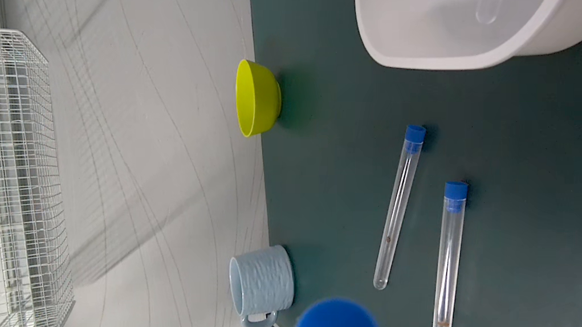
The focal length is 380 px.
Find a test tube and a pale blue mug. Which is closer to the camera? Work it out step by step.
Test tube: pixel (415, 131), depth: about 31.2 cm
Pale blue mug: pixel (259, 272), depth: about 60.3 cm
Comparison: 31.2 < 60.3
Closer: test tube
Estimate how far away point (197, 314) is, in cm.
70.8
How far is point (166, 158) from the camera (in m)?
0.679
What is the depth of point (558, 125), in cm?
21.8
